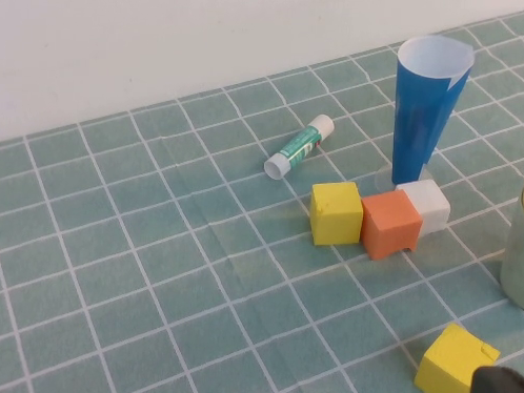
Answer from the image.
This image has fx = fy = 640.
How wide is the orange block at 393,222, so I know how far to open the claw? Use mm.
Looks like 45 millimetres.
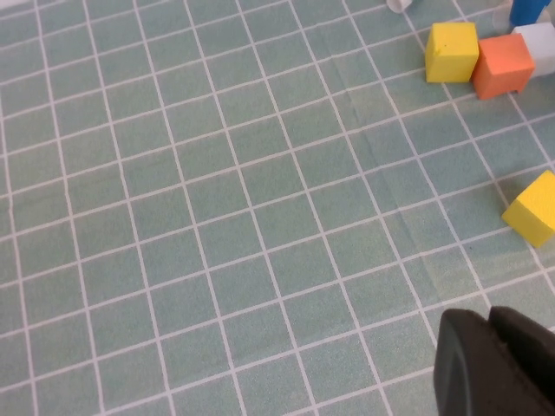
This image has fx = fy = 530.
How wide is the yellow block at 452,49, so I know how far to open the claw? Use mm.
Looks like 44 millimetres.
